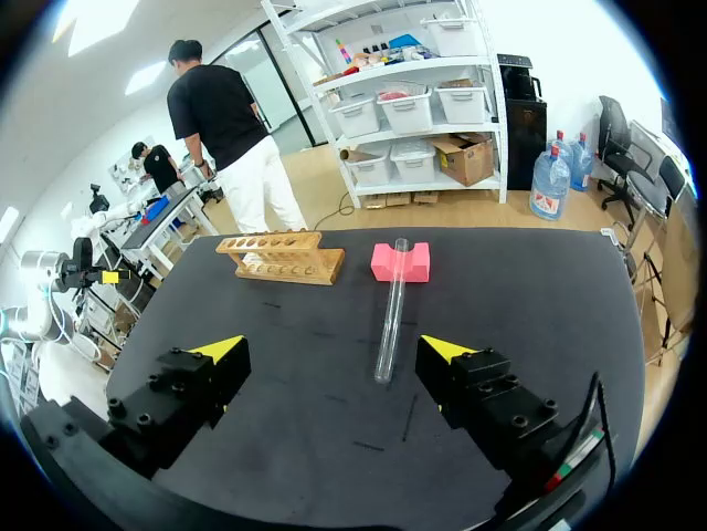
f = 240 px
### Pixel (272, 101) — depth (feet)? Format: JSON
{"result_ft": 10.2}

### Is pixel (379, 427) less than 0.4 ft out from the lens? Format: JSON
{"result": false}

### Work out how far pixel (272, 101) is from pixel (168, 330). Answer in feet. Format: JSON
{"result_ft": 12.8}

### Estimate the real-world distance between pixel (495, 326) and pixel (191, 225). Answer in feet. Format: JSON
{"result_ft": 13.1}

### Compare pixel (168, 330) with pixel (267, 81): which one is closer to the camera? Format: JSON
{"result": "pixel (168, 330)"}

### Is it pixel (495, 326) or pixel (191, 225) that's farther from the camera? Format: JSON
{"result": "pixel (191, 225)"}

